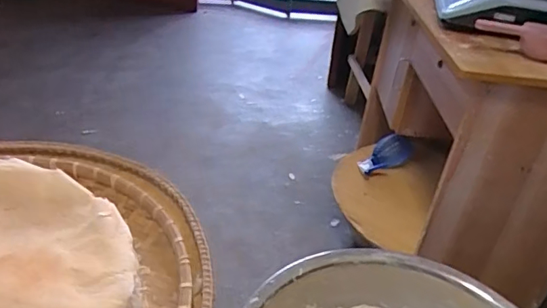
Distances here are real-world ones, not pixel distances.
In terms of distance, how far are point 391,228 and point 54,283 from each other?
90.1cm

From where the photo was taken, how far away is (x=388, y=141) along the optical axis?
150.3cm

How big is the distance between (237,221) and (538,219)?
2.760ft

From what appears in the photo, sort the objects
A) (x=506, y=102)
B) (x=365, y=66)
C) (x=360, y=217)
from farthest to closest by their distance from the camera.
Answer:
(x=365, y=66) > (x=360, y=217) > (x=506, y=102)

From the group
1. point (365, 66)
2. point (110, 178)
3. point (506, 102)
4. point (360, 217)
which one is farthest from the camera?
point (365, 66)

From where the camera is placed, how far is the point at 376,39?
176.4cm

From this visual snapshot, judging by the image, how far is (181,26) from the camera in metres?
2.852

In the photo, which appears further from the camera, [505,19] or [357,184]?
[357,184]

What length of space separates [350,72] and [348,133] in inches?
9.87

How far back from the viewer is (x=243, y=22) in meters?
2.880

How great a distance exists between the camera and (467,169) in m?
1.016

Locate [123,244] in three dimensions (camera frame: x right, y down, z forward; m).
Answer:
(-0.261, 0.157, 0.867)

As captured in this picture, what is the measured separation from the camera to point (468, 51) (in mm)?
960

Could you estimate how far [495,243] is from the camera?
3.694 feet

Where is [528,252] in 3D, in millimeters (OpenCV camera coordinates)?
(566, 216, 1137)

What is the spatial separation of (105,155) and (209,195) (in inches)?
24.99

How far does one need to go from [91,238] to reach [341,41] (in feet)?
4.405

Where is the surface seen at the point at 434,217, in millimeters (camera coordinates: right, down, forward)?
(347, 136, 1092)

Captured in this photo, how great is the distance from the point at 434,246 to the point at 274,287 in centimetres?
44.7

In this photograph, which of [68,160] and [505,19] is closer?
[505,19]

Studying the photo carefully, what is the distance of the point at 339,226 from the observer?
156.7 centimetres

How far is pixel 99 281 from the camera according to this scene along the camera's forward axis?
0.780m
